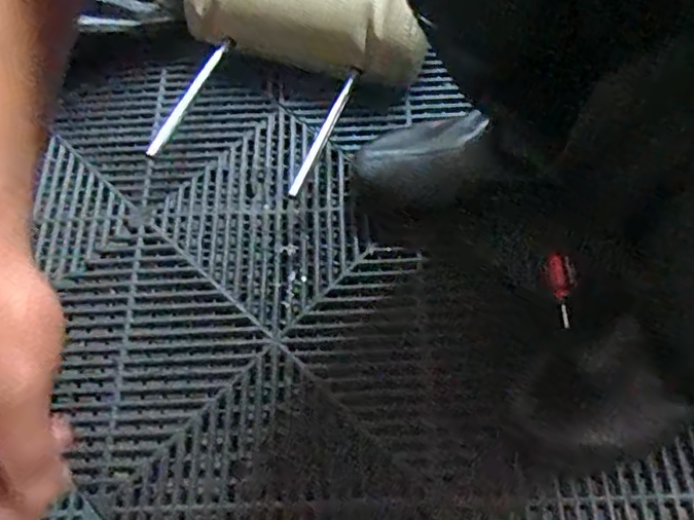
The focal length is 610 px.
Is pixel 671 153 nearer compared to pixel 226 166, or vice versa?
pixel 671 153

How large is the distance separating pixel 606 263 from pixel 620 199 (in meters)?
0.055

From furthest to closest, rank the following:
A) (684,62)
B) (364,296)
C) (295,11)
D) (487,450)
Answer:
(295,11), (364,296), (487,450), (684,62)

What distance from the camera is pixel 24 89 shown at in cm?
27.7

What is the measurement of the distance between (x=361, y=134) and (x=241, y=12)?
18.2cm

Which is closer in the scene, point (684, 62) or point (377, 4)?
point (684, 62)

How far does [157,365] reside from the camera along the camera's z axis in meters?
0.554

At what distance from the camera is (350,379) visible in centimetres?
55.3

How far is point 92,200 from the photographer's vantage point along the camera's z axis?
62.8 centimetres

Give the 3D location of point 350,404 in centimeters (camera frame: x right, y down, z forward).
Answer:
(0.3, 12.9, 54.3)

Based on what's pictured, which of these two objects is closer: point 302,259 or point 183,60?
point 302,259

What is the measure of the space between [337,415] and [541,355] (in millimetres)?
185

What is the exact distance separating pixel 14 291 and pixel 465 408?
384 millimetres

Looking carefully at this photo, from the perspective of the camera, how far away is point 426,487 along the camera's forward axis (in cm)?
50.6

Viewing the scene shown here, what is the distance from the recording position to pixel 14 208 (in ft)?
0.871

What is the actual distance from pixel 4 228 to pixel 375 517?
1.202ft

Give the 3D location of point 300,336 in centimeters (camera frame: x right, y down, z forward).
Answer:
(-4.3, 7.1, 56.3)

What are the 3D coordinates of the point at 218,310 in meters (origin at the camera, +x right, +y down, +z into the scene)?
(-0.122, 0.048, 0.575)

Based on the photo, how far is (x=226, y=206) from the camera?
2.056 feet

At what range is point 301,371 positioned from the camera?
548 mm

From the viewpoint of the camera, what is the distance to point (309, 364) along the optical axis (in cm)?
55.2

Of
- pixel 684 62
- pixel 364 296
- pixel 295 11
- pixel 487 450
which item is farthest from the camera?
pixel 295 11

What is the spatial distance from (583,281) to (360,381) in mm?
215
